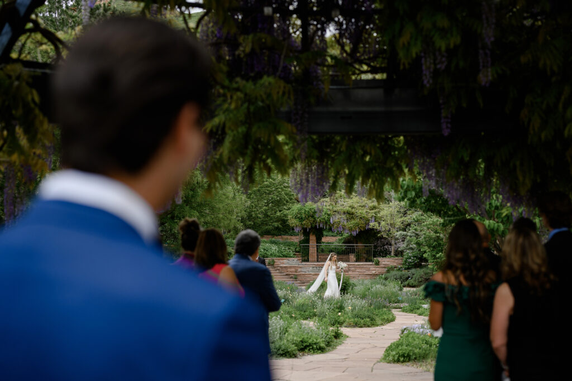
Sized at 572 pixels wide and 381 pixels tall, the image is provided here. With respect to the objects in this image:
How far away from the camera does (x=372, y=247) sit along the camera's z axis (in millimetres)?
30156

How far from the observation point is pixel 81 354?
1.76ft

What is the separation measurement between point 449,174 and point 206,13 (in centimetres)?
266

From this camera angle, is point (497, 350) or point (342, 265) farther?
point (342, 265)

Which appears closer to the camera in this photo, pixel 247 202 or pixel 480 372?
pixel 480 372

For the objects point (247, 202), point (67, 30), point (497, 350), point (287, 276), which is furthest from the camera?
point (247, 202)

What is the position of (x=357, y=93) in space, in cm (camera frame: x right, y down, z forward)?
(61, -82, 418)

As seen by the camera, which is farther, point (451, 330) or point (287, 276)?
point (287, 276)

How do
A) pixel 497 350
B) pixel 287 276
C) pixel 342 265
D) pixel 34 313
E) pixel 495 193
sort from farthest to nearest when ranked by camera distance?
pixel 287 276
pixel 342 265
pixel 495 193
pixel 497 350
pixel 34 313

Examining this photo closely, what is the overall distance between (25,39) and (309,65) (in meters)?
2.15

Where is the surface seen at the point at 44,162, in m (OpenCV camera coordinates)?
(-1.84, -0.22, 3.74)

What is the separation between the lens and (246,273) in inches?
186

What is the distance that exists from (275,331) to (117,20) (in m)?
9.73

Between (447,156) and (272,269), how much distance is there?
2427 cm

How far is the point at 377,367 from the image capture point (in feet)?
28.2

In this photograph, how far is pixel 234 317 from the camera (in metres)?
0.59

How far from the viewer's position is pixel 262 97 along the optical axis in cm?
372

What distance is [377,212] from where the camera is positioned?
27.0 metres

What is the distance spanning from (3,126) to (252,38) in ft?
6.08

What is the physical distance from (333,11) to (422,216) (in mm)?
15259

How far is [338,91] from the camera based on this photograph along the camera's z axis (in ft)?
13.8

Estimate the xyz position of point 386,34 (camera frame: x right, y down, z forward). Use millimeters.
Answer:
(738, -1151, 3611)

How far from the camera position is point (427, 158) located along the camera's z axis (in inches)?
192
